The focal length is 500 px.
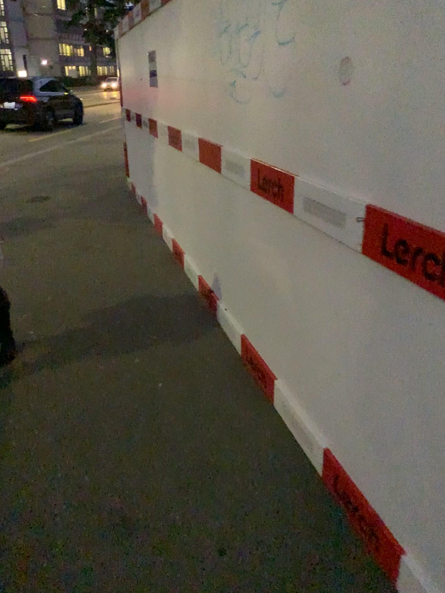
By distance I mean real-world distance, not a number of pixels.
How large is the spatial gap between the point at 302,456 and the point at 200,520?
1.69ft

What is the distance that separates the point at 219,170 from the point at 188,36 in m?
0.98

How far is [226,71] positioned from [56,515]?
2148mm

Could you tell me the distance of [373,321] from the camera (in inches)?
59.5

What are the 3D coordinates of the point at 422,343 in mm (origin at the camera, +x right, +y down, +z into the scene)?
(514, 120, 1288)

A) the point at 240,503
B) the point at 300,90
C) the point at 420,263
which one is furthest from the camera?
the point at 240,503

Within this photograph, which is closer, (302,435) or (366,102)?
(366,102)

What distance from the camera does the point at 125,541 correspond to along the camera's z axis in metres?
1.75

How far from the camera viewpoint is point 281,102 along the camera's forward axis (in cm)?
193

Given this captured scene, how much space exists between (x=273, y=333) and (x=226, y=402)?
43 cm

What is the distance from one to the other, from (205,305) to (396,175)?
225 centimetres

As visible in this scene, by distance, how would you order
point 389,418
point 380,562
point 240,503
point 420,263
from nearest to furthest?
point 420,263
point 389,418
point 380,562
point 240,503

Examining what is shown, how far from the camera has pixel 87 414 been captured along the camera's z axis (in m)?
2.41

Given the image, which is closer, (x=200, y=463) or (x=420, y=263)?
(x=420, y=263)

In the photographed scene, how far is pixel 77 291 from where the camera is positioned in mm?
3829

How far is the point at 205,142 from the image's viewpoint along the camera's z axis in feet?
10.1

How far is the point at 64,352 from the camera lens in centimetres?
297

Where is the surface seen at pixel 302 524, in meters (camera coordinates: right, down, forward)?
(0.29, 0.82, 1.80)

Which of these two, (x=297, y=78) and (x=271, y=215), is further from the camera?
(x=271, y=215)

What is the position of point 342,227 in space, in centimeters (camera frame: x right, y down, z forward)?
(38, -22, 159)

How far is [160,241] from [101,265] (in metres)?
0.76

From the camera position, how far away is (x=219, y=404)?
8.10 ft

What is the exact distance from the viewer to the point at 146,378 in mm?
2689
